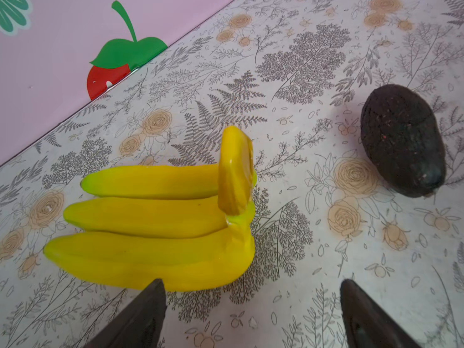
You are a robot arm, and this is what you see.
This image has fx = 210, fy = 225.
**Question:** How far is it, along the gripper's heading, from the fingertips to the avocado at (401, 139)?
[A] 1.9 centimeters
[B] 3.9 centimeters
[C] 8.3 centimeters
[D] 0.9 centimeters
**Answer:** C

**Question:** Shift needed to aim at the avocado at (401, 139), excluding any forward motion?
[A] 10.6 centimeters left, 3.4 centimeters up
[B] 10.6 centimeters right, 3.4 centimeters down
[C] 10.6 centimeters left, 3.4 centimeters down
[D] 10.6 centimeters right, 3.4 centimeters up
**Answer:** D

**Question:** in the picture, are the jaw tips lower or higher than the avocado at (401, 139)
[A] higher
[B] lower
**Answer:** B

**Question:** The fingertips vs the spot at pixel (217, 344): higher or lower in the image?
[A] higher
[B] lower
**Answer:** A

